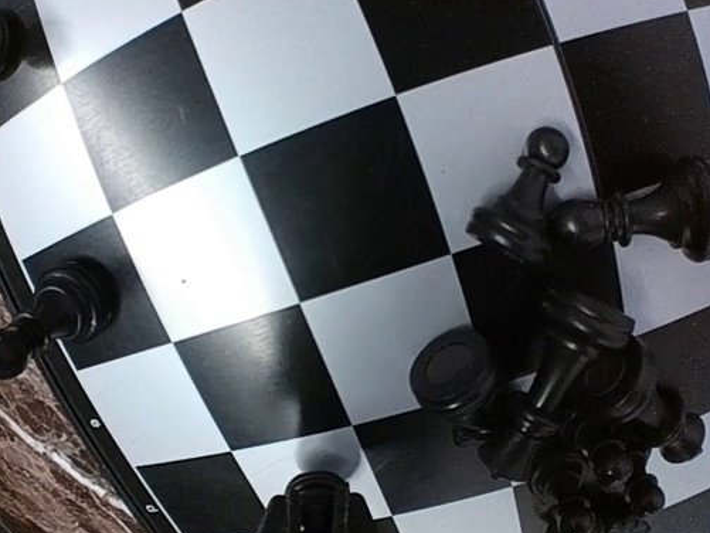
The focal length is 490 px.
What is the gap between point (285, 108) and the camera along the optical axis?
86 millimetres

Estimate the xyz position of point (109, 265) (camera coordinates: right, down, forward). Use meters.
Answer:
(-0.054, 0.000, 0.098)

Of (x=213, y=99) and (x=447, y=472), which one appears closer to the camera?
(x=213, y=99)

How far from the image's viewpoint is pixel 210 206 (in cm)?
9.2

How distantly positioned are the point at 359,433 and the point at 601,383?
5.4 centimetres

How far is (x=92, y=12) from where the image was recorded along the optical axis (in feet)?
0.27

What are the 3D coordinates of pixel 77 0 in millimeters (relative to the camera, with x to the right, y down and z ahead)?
(-58, -57, 80)

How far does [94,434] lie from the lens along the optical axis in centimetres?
11.4

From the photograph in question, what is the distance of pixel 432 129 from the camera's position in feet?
0.28

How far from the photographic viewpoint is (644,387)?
8.0 cm

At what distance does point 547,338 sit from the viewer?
0.281ft

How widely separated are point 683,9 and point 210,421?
13.9 cm

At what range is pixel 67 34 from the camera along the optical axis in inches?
3.26

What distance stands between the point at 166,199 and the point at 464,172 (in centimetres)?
5.9

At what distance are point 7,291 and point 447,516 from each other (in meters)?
0.13

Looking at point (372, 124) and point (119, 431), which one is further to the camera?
point (119, 431)

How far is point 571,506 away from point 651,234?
0.06 metres

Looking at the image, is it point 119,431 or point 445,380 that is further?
point 119,431

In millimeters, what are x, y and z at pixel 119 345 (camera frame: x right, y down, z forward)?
(-55, 19, 104)

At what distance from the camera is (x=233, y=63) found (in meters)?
0.08

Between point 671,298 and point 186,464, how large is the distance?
12.3 cm
